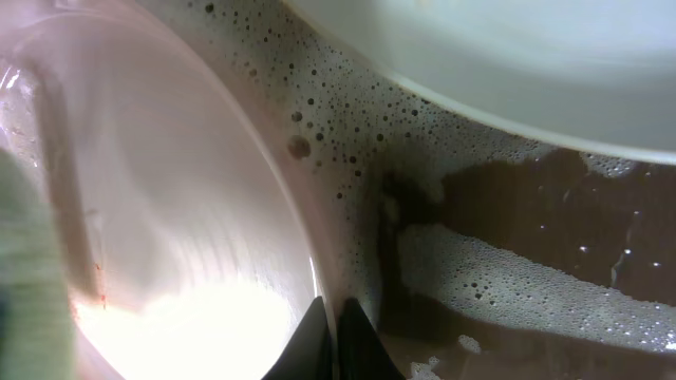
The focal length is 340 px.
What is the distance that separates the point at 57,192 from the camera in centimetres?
14.4

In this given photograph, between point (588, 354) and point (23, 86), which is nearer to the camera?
point (588, 354)

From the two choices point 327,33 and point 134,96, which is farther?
point 134,96

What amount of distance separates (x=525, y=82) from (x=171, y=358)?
14.9 cm

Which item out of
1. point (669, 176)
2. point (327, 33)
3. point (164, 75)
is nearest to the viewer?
point (669, 176)

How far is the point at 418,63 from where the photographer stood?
7.6 centimetres

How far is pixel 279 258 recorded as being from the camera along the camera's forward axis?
0.334 ft

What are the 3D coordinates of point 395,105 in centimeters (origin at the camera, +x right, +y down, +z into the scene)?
(1.4, -1.9, 7.9)

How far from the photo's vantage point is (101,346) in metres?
0.15

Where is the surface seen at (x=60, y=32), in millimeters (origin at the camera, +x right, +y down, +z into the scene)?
(-99, -57, 123)

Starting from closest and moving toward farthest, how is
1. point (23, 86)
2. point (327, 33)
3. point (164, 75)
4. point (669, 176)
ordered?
point (669, 176) < point (327, 33) < point (164, 75) < point (23, 86)

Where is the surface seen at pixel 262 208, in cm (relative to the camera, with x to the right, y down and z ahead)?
(-2.1, 0.6, 10.1)

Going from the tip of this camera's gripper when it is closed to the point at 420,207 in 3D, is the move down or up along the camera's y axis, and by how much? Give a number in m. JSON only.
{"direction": "up", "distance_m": 0.030}

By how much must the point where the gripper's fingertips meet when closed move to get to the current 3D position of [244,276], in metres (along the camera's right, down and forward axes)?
(-0.028, -0.007, 0.014)

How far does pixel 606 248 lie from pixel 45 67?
18.8 centimetres

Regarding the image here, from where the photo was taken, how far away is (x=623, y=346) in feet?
0.24

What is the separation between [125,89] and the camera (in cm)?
11.6

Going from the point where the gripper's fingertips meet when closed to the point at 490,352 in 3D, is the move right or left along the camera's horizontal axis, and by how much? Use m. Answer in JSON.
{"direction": "right", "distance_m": 0.039}

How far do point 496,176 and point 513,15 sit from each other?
0.109 ft

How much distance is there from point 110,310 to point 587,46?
0.18 m

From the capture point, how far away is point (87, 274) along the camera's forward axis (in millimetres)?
147

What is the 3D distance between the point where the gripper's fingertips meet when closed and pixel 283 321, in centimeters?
2.1

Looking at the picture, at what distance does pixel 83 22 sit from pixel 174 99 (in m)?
0.05

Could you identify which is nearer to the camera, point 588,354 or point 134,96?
point 588,354

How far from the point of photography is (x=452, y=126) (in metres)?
0.08

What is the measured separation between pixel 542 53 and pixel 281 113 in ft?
0.20

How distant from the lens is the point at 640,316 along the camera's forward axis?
0.07 meters
